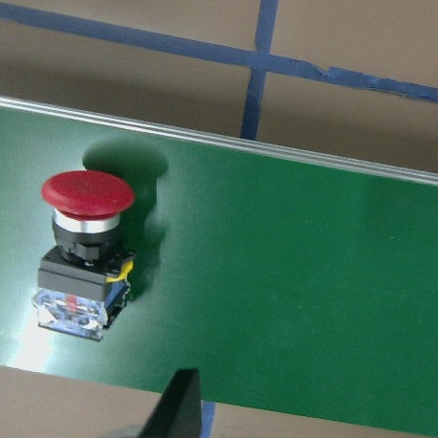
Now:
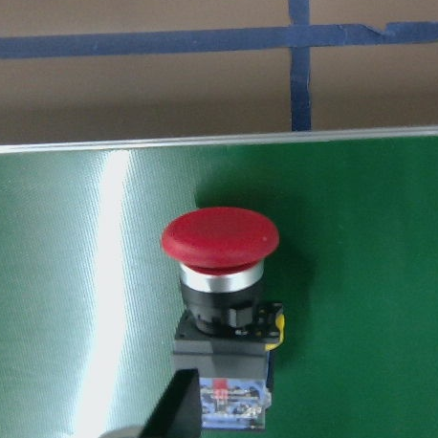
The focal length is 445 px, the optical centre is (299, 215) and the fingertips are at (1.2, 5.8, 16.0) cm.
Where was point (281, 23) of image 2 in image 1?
[247, 47]
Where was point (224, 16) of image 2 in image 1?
[203, 32]
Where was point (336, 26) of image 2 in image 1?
[289, 59]
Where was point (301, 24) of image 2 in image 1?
[263, 52]
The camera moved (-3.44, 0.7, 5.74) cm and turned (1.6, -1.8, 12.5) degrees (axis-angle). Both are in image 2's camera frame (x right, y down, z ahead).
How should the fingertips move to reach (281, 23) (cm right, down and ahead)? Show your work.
Match in image 1: (247, 47)
Lens distortion: small
Corrected for the turn = (247, 47) rotated by (-1.6, 1.8, -12.5) degrees = (228, 75)
Parallax in x = 228 - 281 = -53 px
Pixels from centre = 228 - 299 = -71 px
Depth = (focal length * move right - pixels from centre * move ahead) / parallax = (445 * (-3.44) - (-71) * 5.74) / (-53) = (-1530.8 - (-407.54)) / (-53) = -1123.26 / (-53) = 21.2 cm
Right of the camera = (x - centre x) * depth / focal length = (281 - 299) * 21.2 / 445 = -0.9 cm
Down from the camera = (y - centre y) * depth / focal length = (23 - 215) * 21.2 / 445 = -9.1 cm
From the fingertips = (right, down, depth) - fingertips = (-0.9, -9.1, 21.2) - (1.2, 5.8, 16.0) = (-2.1, -14.9, 5.2) cm
Between the fingers? no
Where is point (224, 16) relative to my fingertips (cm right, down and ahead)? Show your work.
Match in image 1: (203, 32)
Lens distortion: small
Corrected for the turn = (203, 32) rotated by (-1.6, 1.8, -12.5) degrees = (183, 71)
Parallax in y = 71 - 16 = 55 px
Pixels from centre = 71 - 215 = -144 px
Depth = (focal length * move down - pixels from centre * move ahead) / parallax = (445 * 0.7 - (-144) * 5.74) / 55 = (311.5 - (-826.56)) / 55 = 1138.06 / 55 = 20.7 cm
Right of the camera = (x - centre x) * depth / focal length = (224 - 299) * 20.7 / 445 = -3.5 cm
Down from the camera = (y - centre y) * depth / focal length = (16 - 215) * 20.7 / 445 = -9.3 cm
From the fingertips = (right, down, depth) - fingertips = (-3.5, -9.3, 20.7) - (1.2, 5.8, 16.0) = (-4.7, -15.1, 4.7) cm
Between the fingers? no
